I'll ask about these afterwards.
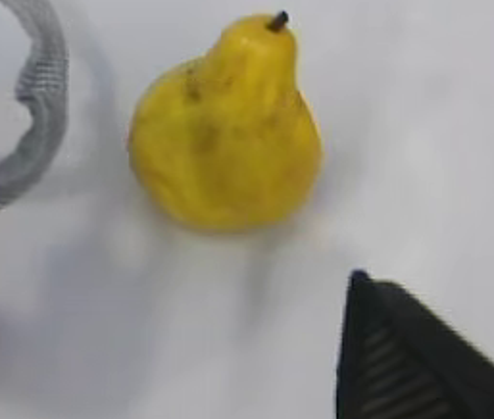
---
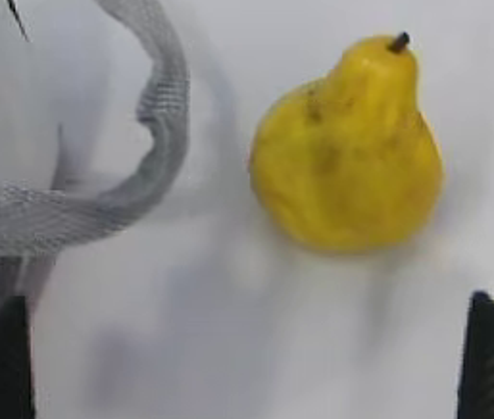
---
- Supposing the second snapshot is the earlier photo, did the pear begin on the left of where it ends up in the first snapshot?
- no
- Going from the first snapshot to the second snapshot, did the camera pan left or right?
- left
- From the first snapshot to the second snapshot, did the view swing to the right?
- no
